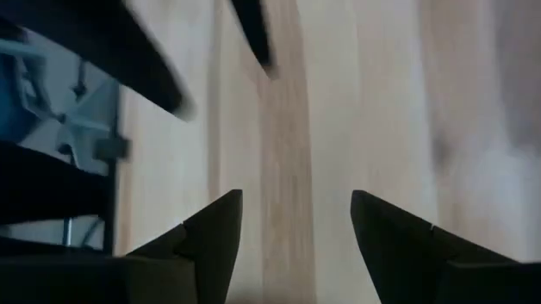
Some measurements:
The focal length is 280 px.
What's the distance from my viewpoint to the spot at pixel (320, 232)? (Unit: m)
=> about 0.217 m
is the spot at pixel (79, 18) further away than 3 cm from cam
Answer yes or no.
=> yes
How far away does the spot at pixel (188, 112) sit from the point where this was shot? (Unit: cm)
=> about 28.7 cm
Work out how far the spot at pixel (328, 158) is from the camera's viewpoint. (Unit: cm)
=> about 22.2 cm
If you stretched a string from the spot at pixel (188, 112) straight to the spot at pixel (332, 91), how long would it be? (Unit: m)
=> about 0.148 m
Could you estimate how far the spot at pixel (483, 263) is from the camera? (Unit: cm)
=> about 5.5 cm
